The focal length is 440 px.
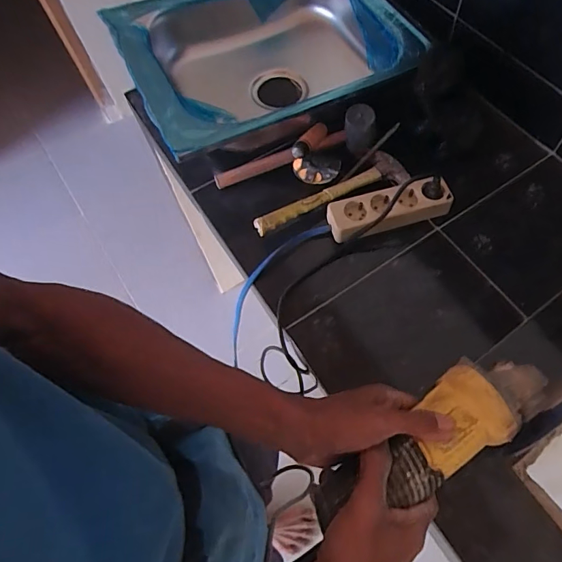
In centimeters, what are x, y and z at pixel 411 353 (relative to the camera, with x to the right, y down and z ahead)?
(18.9, 10.1, 61.4)

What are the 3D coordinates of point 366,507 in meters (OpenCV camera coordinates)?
(0.068, 0.171, 0.343)

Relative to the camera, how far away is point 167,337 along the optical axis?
405 millimetres

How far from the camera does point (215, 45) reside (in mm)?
910

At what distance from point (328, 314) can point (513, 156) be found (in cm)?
45.4

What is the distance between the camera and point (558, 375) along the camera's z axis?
490mm

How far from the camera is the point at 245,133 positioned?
0.675 meters

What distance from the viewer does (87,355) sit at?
377mm

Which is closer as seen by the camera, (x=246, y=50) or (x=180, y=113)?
(x=180, y=113)

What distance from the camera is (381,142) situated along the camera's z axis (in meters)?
0.754

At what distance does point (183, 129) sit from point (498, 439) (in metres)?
0.587

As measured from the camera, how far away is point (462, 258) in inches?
26.35

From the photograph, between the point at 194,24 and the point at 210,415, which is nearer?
the point at 210,415

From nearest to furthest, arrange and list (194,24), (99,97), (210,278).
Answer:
(194,24), (210,278), (99,97)

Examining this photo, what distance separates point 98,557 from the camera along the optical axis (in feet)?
0.996

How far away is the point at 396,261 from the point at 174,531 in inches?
18.47

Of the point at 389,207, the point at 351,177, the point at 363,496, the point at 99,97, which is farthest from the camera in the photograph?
the point at 99,97

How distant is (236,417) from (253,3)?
0.909 m

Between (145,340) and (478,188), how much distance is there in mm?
655

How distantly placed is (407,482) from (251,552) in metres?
0.219

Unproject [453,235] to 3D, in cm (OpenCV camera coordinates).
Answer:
(28.8, -7.7, 69.3)

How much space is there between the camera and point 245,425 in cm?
38.0
